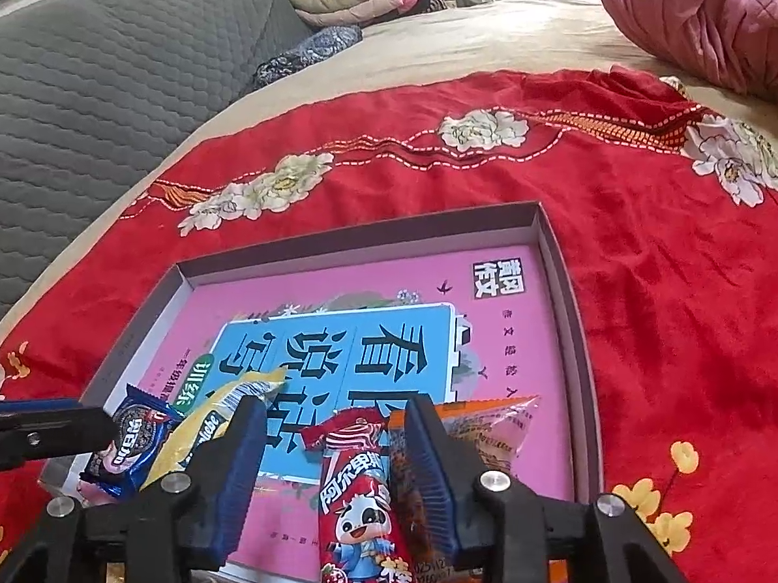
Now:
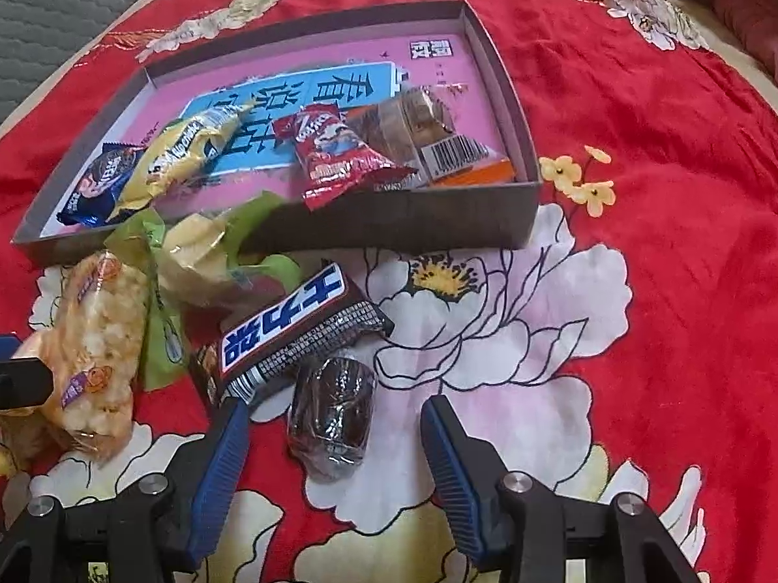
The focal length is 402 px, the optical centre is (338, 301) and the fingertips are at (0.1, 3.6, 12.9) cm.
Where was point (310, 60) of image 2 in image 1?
[357, 289]
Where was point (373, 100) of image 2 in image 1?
[425, 383]
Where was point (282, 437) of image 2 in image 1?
out of view
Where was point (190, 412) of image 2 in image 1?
out of view
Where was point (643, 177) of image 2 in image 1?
[731, 486]
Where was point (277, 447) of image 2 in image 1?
out of view
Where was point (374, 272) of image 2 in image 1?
out of view
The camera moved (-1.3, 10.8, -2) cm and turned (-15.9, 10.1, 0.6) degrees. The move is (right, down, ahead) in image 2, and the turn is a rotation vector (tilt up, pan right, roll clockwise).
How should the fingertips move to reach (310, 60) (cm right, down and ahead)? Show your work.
Match in image 1: (357, 289)
Lens distortion: too large to triangulate
Depth by eye ≈ 27.4 cm
Right of the camera ≈ -2.2 cm
Down from the camera ≈ -18.9 cm
Offset = (right, down, depth) - fingertips = (-2.2, -18.9, 27.4) - (0.1, 3.6, 12.9) = (-2.3, -22.5, 14.5) cm
Would closing now pinch that exact spot? no
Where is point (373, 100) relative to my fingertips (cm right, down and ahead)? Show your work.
Match in image 1: (425, 383)
Lens distortion: too large to triangulate
Depth by eye ≈ 22.4 cm
Right of the camera ≈ 2.1 cm
Down from the camera ≈ -12.4 cm
Offset = (right, down, depth) - fingertips = (2.1, -12.4, 22.4) - (0.1, 3.6, 12.9) = (2.0, -16.0, 9.5) cm
Would closing now pinch that exact spot? no
